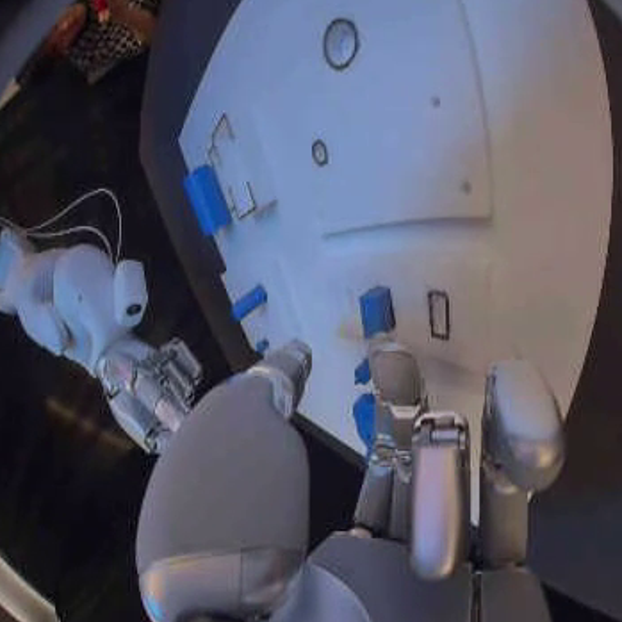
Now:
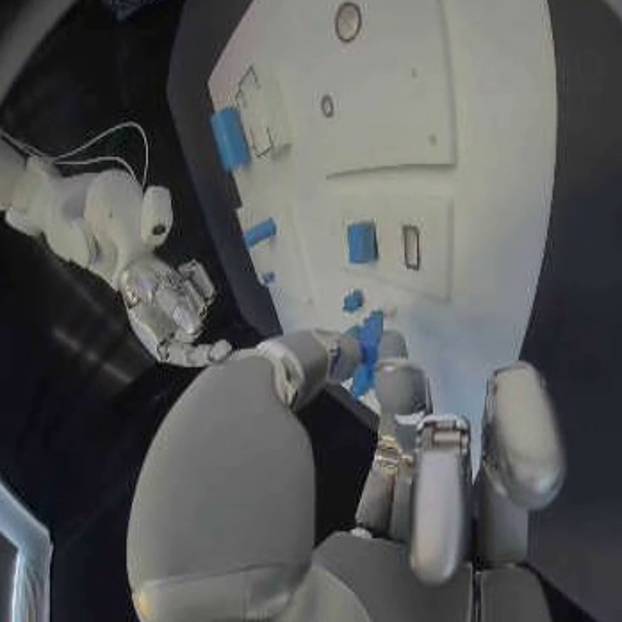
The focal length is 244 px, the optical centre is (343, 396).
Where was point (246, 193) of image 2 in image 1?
[231, 259]
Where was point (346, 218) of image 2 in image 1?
[353, 284]
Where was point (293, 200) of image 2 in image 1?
[284, 265]
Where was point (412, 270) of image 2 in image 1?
[440, 339]
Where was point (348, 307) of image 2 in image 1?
[360, 379]
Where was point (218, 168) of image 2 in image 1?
[198, 234]
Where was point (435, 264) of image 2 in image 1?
[468, 332]
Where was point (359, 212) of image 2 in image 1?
[369, 277]
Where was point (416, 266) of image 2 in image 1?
[445, 335]
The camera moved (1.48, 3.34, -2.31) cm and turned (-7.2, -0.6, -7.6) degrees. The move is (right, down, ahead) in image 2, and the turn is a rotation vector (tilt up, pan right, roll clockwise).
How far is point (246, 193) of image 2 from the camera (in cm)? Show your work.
Same point in image 1: (231, 259)
Lens distortion: too large to triangulate
Depth by eye ≈ 26.3 cm
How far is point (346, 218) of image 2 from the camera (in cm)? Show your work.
Same point in image 1: (353, 284)
Lens distortion: too large to triangulate
Depth by eye ≈ 17.0 cm
